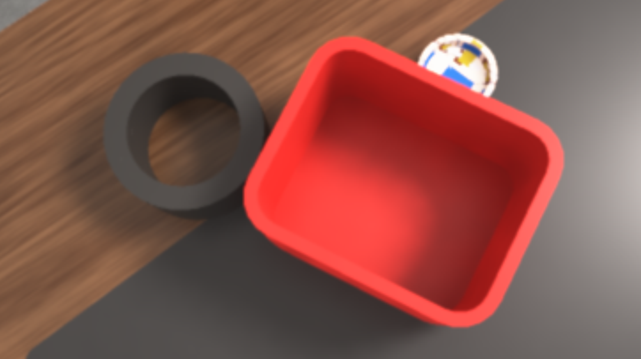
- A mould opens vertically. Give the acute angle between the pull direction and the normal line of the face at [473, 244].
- 1 degree
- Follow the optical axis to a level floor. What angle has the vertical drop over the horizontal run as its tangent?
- 78 degrees
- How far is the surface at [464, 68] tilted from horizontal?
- 0 degrees
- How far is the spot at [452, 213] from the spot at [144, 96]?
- 9.0 inches
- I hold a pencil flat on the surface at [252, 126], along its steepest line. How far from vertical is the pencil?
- 90 degrees
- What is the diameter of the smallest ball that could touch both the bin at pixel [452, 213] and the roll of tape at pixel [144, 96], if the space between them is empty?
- 0.4 inches
